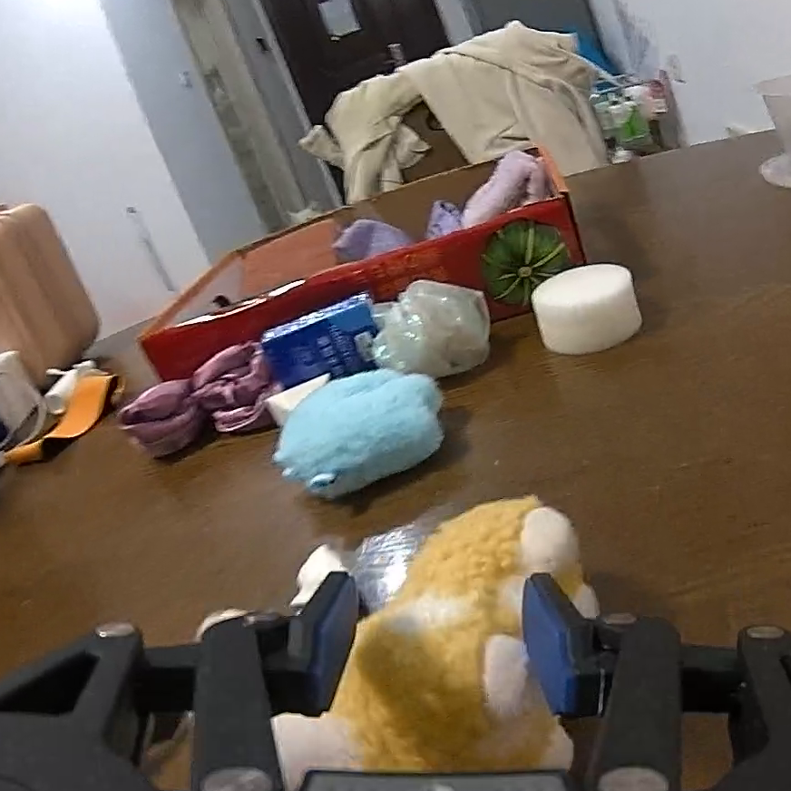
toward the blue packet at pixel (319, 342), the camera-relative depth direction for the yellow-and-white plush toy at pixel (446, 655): farther
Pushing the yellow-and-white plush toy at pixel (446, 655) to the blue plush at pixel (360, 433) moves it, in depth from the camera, farther
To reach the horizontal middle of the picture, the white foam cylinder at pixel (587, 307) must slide left.
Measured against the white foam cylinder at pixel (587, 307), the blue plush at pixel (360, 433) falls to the left in the image.
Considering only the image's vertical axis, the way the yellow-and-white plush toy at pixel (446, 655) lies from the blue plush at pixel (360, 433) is down.
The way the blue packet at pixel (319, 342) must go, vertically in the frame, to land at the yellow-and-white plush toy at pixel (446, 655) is down.
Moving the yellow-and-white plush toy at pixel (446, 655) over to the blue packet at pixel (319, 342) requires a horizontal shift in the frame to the left.
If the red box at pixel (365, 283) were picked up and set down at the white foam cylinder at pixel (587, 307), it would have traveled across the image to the right.
